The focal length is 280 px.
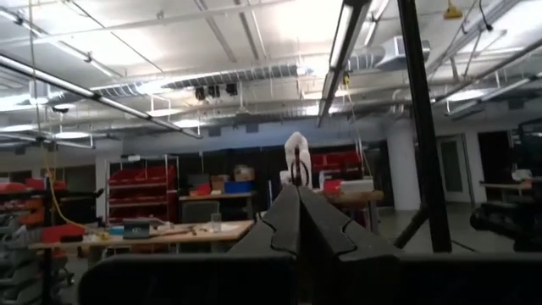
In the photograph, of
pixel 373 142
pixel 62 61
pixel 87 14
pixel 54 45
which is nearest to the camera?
pixel 87 14

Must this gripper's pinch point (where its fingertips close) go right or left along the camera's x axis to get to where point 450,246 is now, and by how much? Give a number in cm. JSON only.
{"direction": "right", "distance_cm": 45.1}

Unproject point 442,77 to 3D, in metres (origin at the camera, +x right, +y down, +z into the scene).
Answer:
(2.753, -1.250, 4.408)

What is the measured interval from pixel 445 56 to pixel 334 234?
4826mm

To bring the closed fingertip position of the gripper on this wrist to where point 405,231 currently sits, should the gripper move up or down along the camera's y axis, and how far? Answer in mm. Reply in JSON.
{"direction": "down", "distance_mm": 188}

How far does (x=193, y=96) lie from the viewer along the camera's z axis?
4.732 meters

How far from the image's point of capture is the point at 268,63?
3884mm

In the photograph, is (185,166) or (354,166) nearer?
(354,166)

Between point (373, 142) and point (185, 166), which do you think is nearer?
point (185, 166)

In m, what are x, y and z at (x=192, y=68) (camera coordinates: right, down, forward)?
(-1.185, -1.274, 4.031)

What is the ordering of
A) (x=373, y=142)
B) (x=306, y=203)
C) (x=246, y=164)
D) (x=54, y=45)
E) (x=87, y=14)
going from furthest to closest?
(x=373, y=142)
(x=246, y=164)
(x=54, y=45)
(x=87, y=14)
(x=306, y=203)

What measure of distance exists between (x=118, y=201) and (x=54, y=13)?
244.0 cm

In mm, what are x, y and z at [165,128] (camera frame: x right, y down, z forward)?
(-2057, -501, 5235)

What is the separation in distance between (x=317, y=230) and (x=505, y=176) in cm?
659.8

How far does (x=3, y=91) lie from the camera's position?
3996 mm

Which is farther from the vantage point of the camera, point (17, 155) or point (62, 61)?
point (17, 155)

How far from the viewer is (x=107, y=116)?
480.0 centimetres

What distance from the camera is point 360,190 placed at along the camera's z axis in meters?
2.393

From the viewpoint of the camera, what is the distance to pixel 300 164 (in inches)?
101.60

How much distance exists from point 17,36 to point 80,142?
252.4cm

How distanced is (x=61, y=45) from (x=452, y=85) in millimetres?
5682

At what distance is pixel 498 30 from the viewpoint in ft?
11.527

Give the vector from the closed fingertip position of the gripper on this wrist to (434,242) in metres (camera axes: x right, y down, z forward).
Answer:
(0.414, 0.213, 0.606)

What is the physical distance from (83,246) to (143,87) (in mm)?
2411

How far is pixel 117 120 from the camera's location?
4956 millimetres

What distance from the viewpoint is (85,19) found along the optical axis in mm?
2984

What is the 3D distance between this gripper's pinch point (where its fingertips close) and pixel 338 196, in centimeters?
239.9
